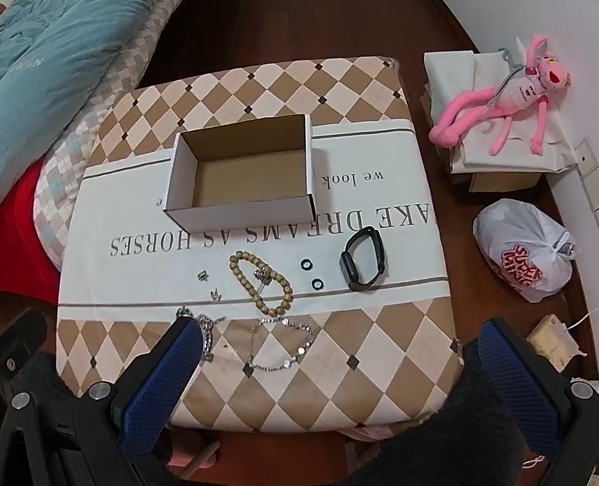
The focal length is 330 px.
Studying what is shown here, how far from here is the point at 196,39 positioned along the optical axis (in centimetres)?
130.8

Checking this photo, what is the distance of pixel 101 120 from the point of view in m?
0.56

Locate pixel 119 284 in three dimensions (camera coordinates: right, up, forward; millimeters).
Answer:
(-261, -61, 423)

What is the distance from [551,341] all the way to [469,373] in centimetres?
49.5

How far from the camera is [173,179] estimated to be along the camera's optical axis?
1.284 ft

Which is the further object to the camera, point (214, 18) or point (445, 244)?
point (214, 18)

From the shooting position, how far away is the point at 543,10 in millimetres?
535

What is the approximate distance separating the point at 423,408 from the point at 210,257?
32.0 centimetres

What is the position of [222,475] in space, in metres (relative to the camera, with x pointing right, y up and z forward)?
(-0.218, -0.604, 0.688)

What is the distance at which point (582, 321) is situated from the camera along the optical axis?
63.2 cm

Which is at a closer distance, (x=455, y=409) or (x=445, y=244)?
(x=455, y=409)

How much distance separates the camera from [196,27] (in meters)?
1.35

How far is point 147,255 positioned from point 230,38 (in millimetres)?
1265

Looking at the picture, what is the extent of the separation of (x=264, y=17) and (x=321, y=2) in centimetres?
29.8

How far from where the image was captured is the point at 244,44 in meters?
1.24

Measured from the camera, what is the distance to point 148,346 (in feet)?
1.27

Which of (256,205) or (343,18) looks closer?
(256,205)

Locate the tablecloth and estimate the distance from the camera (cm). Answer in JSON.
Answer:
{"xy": [258, 260], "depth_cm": 40.1}
